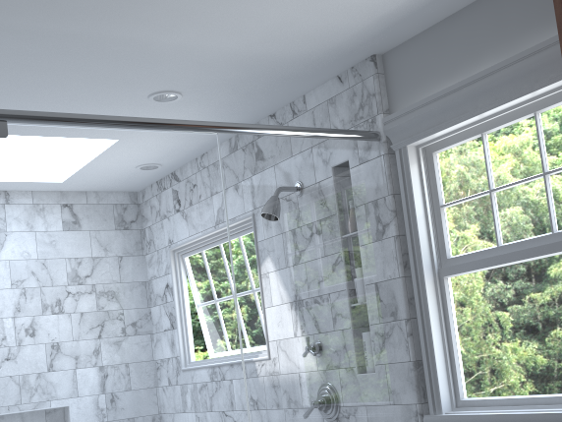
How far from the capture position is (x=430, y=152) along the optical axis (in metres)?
3.35

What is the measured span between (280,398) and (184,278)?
5.39 ft

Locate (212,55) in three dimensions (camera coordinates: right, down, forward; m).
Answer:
(-0.25, -0.57, 3.30)

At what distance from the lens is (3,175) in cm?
748

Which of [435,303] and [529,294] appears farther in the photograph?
[529,294]

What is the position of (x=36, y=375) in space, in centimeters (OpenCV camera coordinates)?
(-185, 124, 661)

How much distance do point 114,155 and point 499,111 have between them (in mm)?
4999

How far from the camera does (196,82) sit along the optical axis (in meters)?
3.57

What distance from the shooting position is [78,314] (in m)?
7.08

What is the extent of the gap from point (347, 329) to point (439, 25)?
139 inches

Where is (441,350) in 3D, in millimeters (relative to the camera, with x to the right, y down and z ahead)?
(600, 520, 3206)

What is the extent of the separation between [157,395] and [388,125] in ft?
13.9

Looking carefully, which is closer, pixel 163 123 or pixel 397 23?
pixel 163 123

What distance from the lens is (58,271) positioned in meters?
7.26

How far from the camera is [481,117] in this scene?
3031mm

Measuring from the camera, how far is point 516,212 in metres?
15.3

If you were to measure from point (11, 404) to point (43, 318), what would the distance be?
790 mm

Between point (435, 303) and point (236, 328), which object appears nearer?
point (435, 303)

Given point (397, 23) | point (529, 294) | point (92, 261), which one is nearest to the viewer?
point (397, 23)

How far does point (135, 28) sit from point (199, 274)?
178 inches

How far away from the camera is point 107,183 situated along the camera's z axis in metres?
7.84

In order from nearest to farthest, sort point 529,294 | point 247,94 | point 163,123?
point 163,123
point 247,94
point 529,294

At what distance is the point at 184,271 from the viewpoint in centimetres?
742
